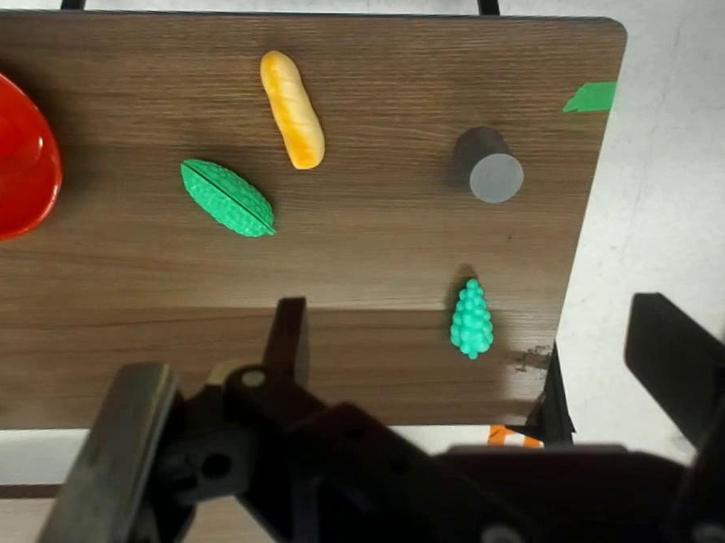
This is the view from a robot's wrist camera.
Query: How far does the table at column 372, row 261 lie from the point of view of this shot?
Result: 57.8 cm
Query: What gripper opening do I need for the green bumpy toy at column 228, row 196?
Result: 4.2 cm
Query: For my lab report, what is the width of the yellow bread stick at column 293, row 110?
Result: 3.2 cm
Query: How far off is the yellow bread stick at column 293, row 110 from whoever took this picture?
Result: 47.9 cm
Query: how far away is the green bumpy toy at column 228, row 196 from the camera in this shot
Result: 49.3 cm
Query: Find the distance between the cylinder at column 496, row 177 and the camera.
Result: 47.8 cm
